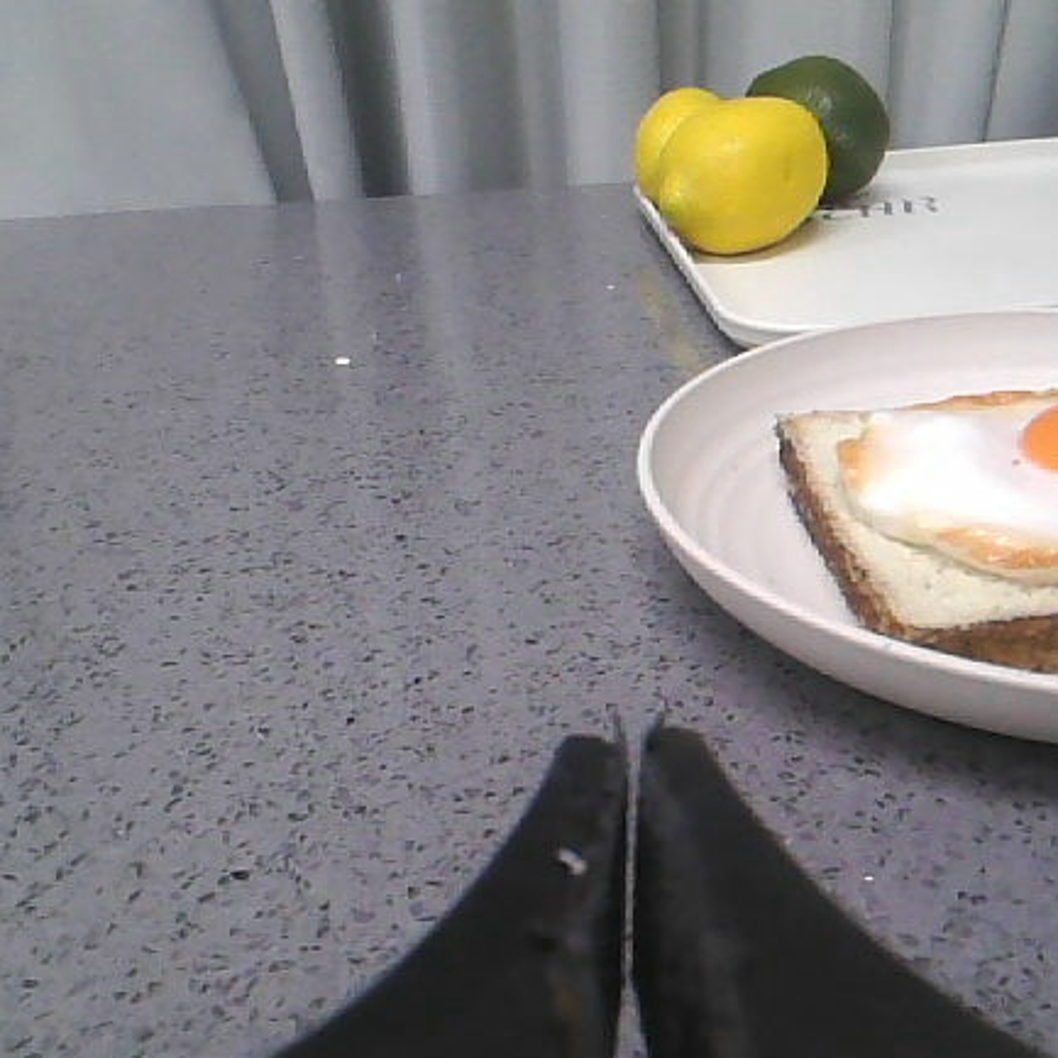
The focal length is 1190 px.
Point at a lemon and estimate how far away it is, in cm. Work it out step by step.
Position in the image: (744, 169)
Edge pixels: (658, 174), (824, 174)
Apparent size = 824 - 658 = 166 px
Physical size ~ 7.1 cm
Depth = focal length * physical size / apparent size = 1190 * 7.1 / 166 = 50.9 cm
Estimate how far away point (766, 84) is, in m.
0.571
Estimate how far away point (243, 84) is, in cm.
65.1
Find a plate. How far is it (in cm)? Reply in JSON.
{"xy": [709, 475], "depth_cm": 31.0}
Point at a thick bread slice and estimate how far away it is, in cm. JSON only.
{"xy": [917, 597], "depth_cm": 24.0}
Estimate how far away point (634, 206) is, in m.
0.620
